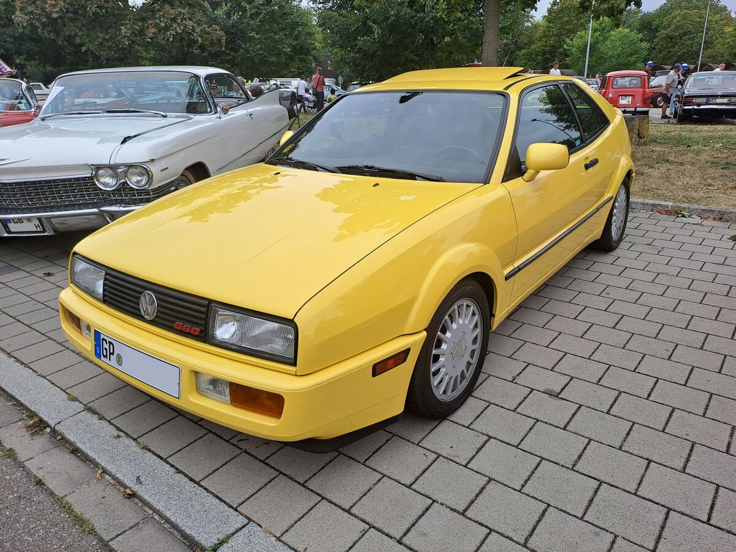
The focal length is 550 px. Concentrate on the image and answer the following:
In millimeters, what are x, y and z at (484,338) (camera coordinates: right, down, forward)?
(608, 324, 2865)

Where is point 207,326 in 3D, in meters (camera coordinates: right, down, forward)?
(-0.61, 0.19, 2.10)

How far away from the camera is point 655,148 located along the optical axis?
30.5ft

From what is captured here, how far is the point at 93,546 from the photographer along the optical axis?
2.04 m

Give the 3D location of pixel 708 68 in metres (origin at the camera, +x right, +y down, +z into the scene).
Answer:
(24.74, -15.10, 40.03)

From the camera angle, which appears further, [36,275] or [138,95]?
[138,95]

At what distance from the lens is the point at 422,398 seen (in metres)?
2.47

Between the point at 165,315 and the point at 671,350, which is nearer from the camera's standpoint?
the point at 165,315

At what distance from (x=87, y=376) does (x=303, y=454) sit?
1.45 m

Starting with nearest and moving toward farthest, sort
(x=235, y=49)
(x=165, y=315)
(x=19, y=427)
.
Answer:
(x=165, y=315), (x=19, y=427), (x=235, y=49)

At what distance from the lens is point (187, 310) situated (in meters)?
2.15

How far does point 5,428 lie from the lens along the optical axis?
2715 mm

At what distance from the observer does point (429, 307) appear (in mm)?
2301

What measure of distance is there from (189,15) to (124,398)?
18.1 meters

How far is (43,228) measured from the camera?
4.71m

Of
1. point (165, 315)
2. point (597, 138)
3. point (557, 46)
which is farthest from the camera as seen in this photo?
point (557, 46)

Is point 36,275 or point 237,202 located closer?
point 237,202

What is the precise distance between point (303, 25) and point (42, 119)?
27860 mm

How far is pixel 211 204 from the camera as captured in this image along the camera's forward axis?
282cm

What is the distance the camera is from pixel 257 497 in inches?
87.4

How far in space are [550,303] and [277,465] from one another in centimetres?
242

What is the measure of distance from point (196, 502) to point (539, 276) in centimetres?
234

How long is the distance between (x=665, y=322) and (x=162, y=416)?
314cm
